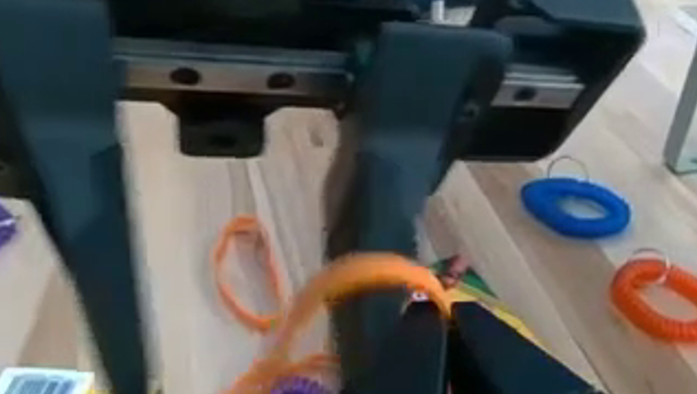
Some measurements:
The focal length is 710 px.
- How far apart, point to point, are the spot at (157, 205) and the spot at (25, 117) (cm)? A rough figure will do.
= 31
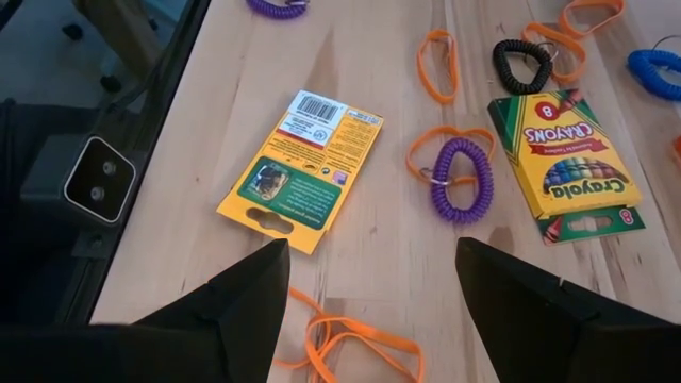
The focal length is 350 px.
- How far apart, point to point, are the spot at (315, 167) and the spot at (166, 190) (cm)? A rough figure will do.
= 11
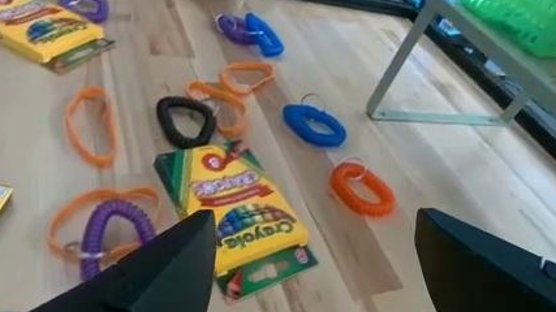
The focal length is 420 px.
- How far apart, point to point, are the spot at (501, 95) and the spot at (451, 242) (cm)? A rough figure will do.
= 57
